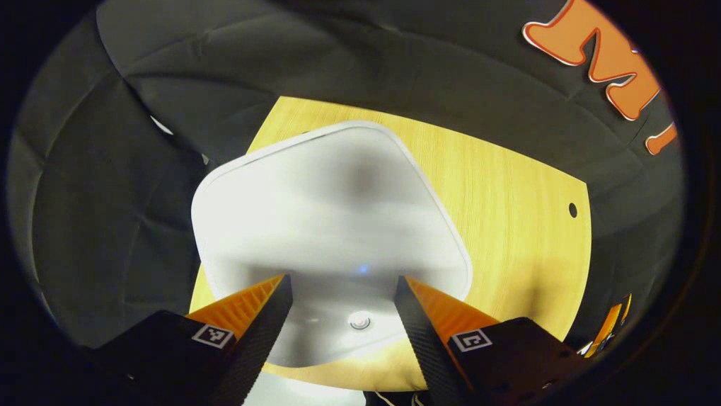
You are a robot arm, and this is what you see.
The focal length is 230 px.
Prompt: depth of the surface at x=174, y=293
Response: about 0.537 m

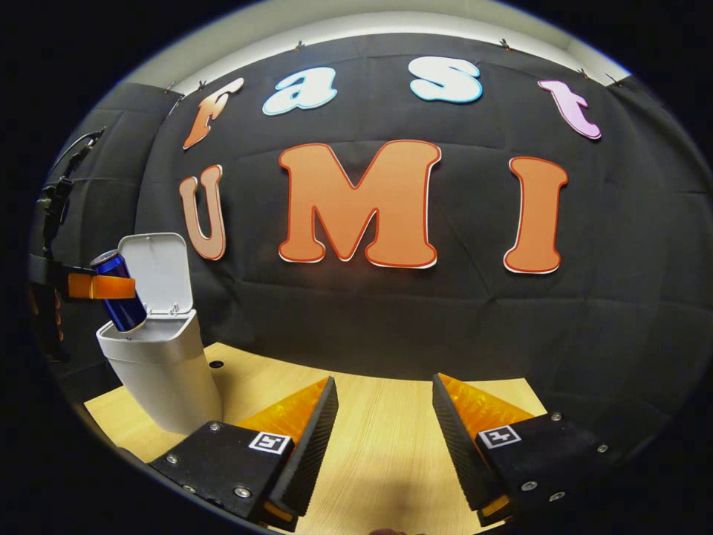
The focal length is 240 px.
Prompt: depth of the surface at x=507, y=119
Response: about 0.344 m

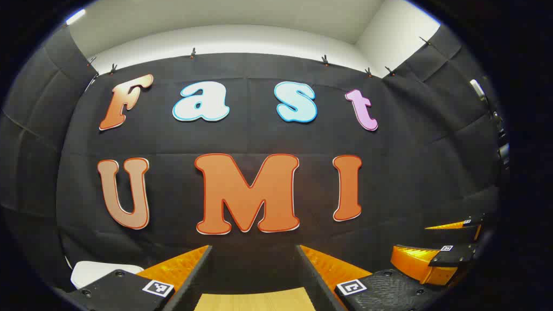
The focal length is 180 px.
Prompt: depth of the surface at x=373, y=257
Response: about 0.669 m

